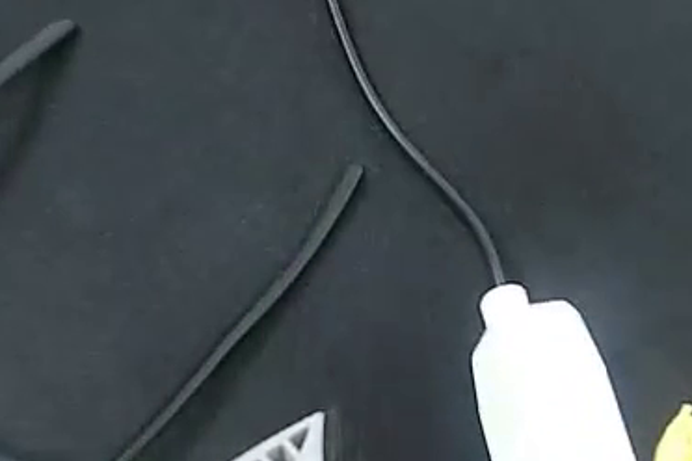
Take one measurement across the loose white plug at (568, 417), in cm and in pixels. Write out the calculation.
Real size ≈ 2.8 cm
Edge pixels: (486, 440), (617, 405)
Size in the image = √((617 − 486)² + (440 − 405)²) = 136 px
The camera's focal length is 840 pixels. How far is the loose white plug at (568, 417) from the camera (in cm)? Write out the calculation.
Depth = focal length × real size / size in the image = 840 × 2.8 / 136 = 17.3 cm
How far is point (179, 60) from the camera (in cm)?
21.1
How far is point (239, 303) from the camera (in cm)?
19.0
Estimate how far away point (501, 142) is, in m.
0.21
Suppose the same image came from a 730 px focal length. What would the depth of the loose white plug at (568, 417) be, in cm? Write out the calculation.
Depth = focal length × real size / size in the image = 730 × 2.8 / 136 = 15.0 cm
